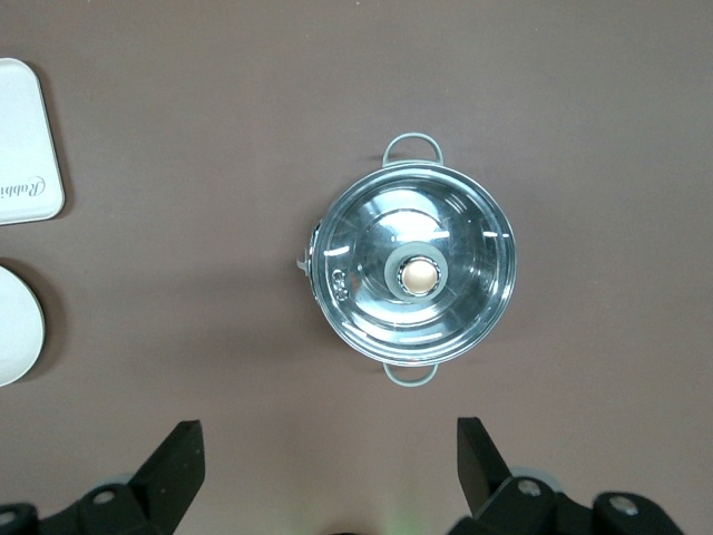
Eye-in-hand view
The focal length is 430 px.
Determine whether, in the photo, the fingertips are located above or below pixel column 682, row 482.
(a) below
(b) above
(b)
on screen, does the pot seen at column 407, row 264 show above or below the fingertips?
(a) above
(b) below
(a)
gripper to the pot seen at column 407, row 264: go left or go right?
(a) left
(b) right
(b)
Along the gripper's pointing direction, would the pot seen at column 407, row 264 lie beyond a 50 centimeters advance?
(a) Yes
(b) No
(b)
